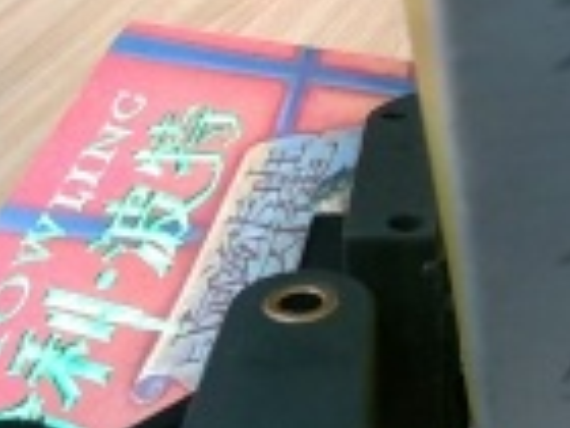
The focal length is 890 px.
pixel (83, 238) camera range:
0.22 m
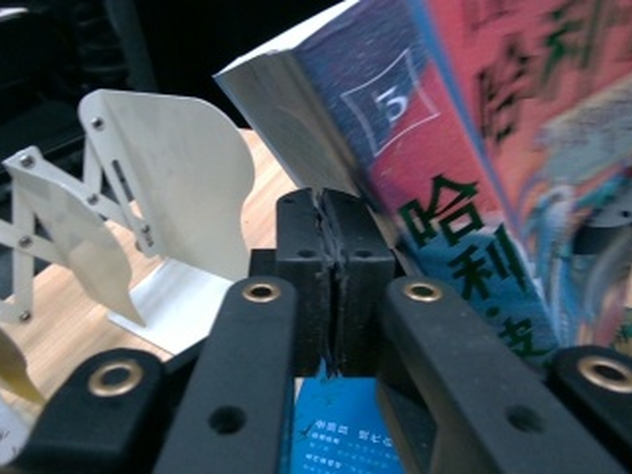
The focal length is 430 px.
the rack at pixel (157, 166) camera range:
0.33 m
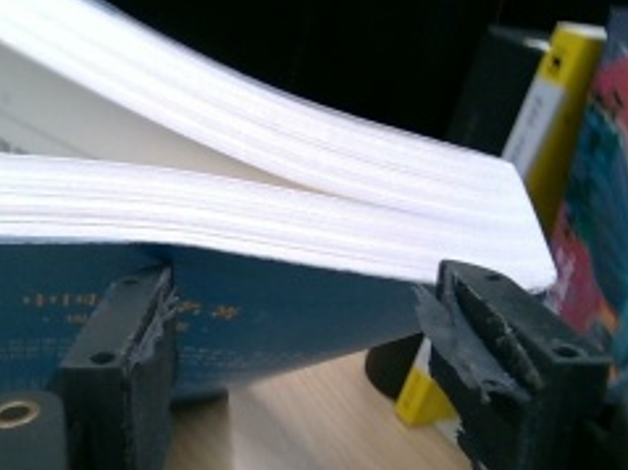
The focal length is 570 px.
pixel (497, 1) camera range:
1.53 m
